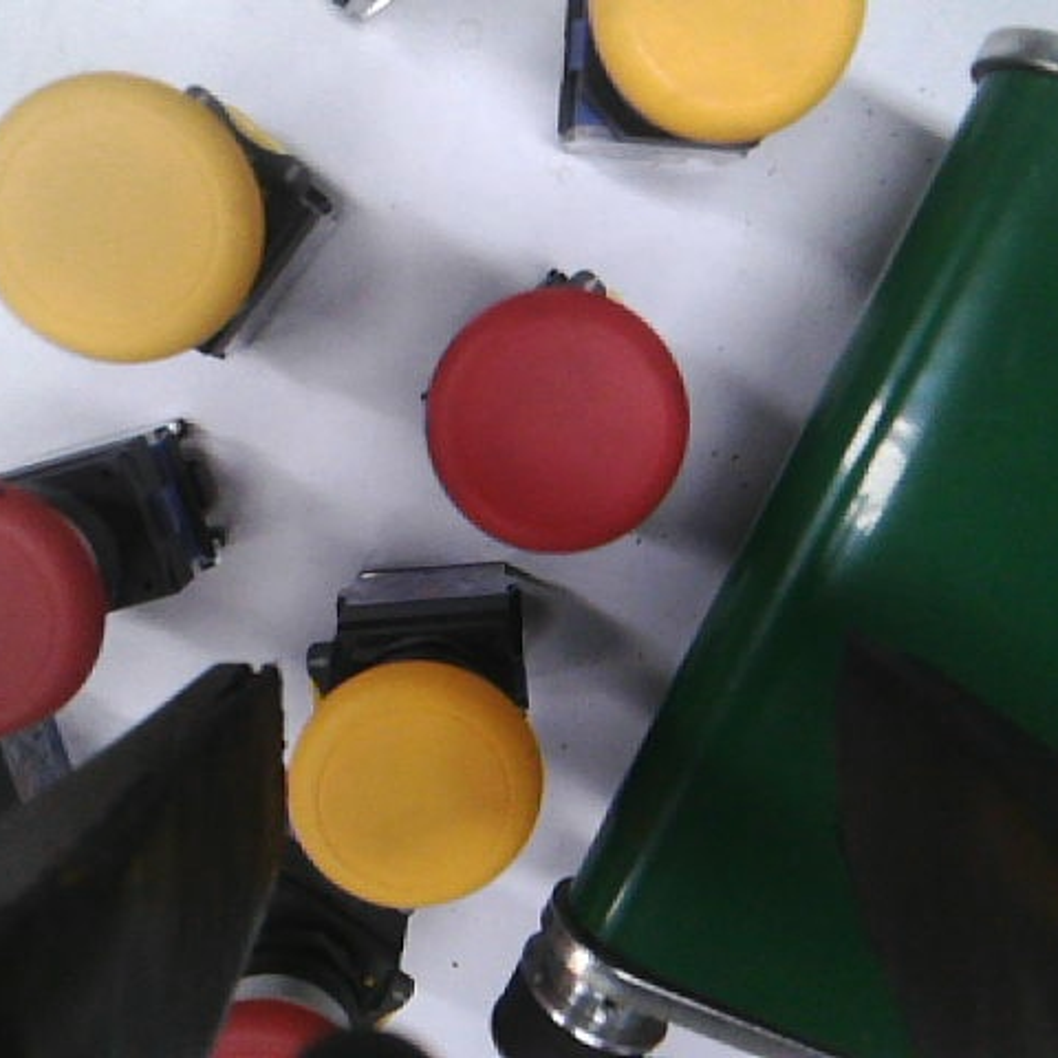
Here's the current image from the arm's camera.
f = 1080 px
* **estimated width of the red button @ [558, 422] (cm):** 4
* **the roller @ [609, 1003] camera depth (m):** 0.17
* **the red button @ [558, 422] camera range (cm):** 15
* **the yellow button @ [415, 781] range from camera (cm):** 16
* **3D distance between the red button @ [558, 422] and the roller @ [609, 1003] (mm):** 95
